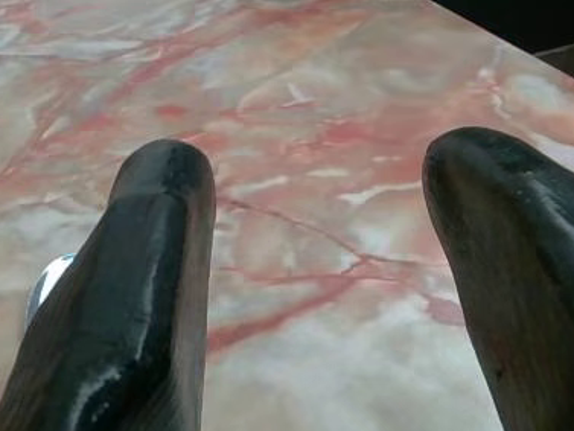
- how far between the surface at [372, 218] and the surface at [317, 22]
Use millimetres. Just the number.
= 290
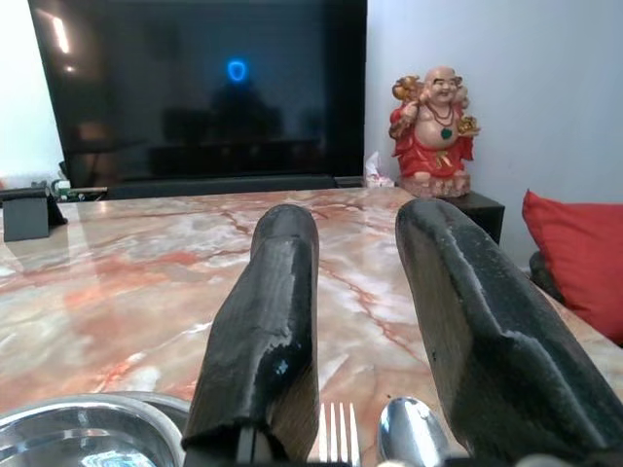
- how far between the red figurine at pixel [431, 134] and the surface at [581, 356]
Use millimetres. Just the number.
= 1439
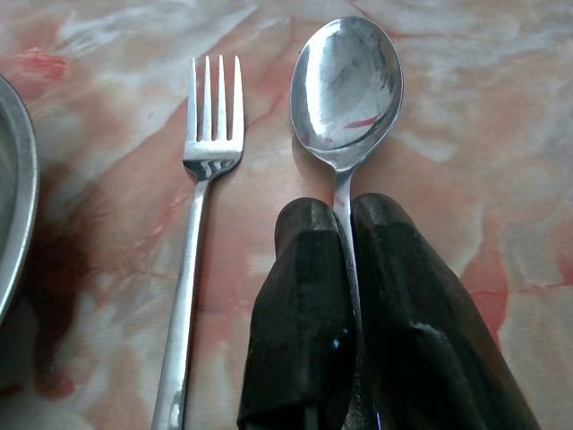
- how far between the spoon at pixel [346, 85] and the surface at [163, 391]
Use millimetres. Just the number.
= 110
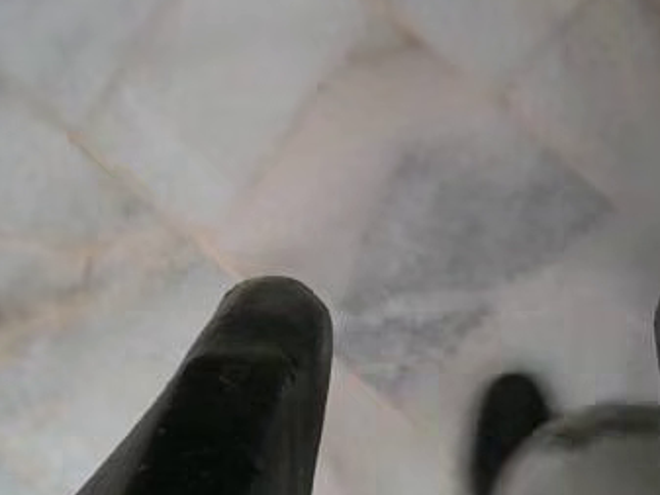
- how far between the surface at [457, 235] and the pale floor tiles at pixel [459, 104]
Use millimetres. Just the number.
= 109
